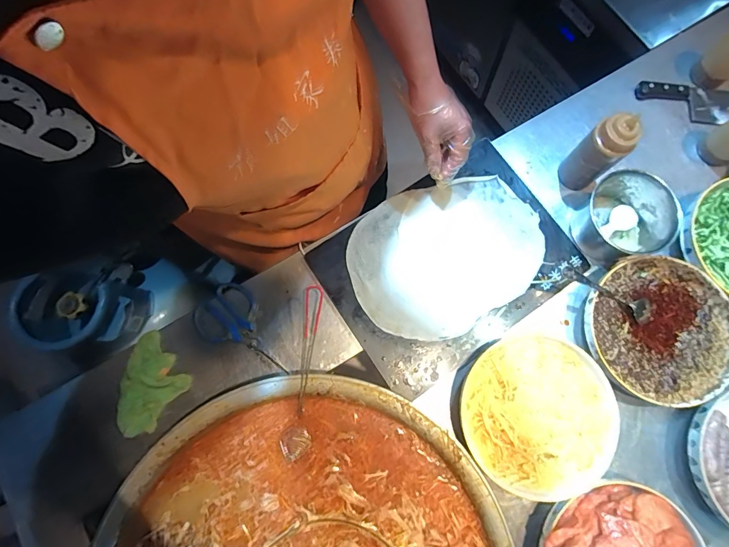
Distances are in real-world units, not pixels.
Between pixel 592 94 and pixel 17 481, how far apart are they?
1.194 m

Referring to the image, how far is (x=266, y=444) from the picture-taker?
0.600m

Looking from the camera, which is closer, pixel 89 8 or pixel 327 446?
pixel 89 8

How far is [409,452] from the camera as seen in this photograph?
1.915 ft

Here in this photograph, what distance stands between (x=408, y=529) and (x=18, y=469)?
0.608 m

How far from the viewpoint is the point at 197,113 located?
0.274 meters

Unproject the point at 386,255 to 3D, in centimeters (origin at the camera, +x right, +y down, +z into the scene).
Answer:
(3.9, -3.2, 65.8)

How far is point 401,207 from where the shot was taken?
2.200ft

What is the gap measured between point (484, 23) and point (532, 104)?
1.015ft

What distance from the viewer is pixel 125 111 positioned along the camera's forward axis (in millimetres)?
239

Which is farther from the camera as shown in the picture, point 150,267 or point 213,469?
point 150,267

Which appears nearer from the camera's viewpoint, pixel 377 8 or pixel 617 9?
pixel 377 8

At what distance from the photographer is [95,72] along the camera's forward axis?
21.4cm

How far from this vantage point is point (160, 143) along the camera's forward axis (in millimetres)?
270

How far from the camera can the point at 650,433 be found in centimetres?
61.0

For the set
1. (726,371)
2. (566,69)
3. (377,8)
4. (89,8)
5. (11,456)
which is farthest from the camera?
(566,69)

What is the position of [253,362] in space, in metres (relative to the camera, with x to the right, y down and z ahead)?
(-0.179, 0.145, 0.662)

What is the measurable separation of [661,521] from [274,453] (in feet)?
1.769

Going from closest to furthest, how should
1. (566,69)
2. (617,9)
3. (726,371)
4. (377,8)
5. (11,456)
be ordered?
(377,8), (726,371), (11,456), (617,9), (566,69)

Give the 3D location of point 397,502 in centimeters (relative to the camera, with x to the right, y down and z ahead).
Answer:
(5.0, 32.8, 57.0)

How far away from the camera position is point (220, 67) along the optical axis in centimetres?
26.6

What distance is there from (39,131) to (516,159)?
0.693 metres

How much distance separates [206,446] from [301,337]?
0.205m
